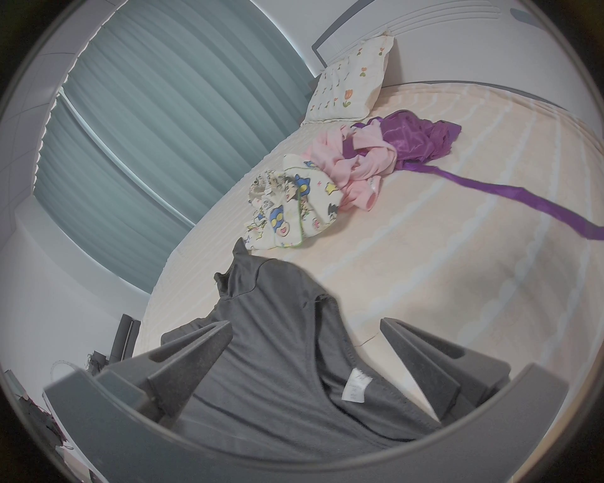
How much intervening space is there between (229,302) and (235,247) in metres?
0.14

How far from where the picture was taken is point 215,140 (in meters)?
1.16

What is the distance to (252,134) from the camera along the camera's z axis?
1220 mm

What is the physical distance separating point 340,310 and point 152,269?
2565 mm

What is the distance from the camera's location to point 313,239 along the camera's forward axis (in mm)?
279

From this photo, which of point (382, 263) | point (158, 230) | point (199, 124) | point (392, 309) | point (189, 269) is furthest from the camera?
point (158, 230)

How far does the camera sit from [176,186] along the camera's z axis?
1.26 meters

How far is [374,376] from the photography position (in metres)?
0.12

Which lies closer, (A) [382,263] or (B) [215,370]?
(A) [382,263]

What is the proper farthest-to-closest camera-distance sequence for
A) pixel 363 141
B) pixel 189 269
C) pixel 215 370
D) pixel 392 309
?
pixel 189 269 → pixel 363 141 → pixel 215 370 → pixel 392 309

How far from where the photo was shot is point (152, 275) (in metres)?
1.75

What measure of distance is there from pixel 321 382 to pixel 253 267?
0.734 ft

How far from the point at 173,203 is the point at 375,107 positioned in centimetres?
177.4

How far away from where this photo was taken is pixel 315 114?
80.1cm

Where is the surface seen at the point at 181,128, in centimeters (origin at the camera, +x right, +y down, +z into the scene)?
(-100.3, -95.0, 100.1)

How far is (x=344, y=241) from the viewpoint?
0.24 m

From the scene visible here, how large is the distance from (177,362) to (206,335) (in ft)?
0.08

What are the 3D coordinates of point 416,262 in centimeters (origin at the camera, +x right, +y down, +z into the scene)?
(12.8, 2.3, 15.8)

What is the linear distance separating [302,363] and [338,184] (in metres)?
0.27

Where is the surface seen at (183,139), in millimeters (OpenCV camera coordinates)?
(-1007, -869, 1060)

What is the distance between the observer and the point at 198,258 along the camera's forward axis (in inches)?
24.74

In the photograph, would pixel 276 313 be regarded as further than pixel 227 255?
No

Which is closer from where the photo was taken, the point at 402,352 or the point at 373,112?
the point at 402,352
